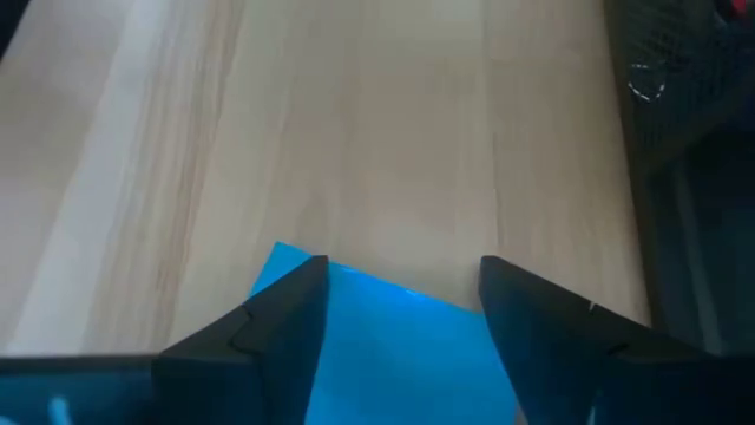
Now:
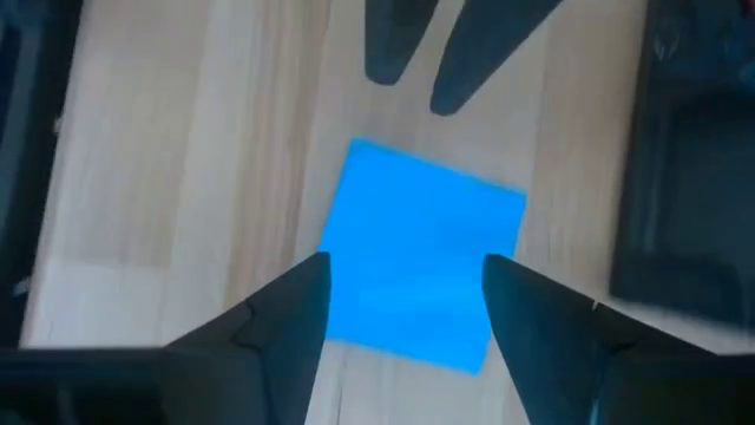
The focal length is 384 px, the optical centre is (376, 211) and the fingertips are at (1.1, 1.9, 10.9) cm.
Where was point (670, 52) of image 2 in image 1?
[655, 98]
